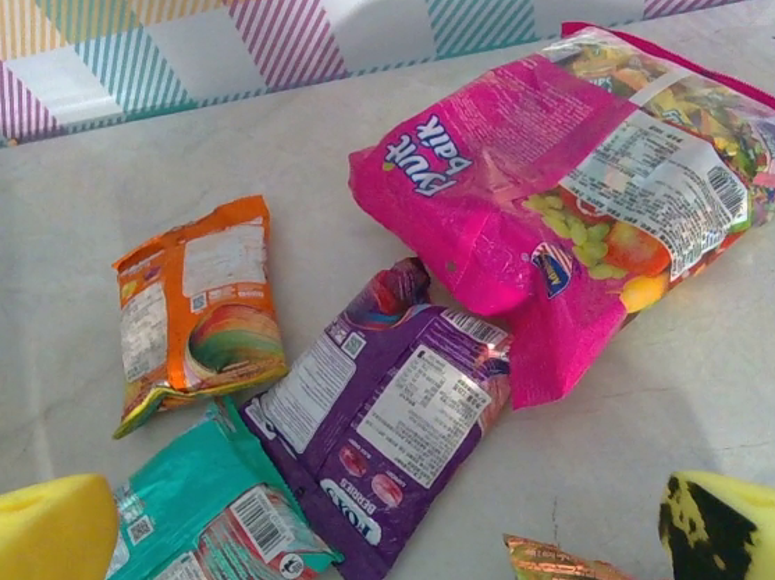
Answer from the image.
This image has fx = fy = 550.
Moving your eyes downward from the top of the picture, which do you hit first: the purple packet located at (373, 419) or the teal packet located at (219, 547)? The purple packet
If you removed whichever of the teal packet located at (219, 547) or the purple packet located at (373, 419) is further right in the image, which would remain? The teal packet
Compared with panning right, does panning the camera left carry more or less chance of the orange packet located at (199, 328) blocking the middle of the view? More
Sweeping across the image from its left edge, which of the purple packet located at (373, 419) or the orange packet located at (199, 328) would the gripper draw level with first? The orange packet
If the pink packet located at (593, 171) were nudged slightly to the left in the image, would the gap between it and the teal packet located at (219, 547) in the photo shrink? Yes
